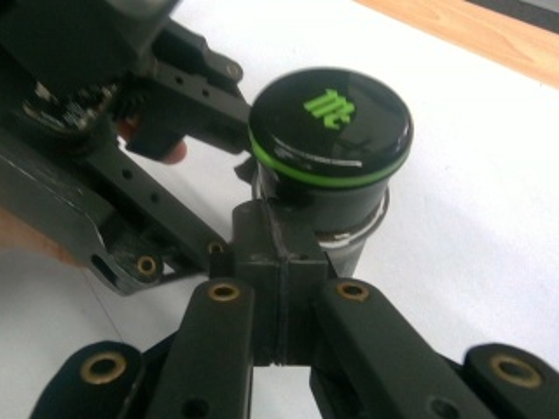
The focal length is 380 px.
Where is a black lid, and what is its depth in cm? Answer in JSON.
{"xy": [329, 121], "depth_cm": 9.5}
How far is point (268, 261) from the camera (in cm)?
9.0
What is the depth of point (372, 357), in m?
0.066
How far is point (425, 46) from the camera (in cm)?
27.6
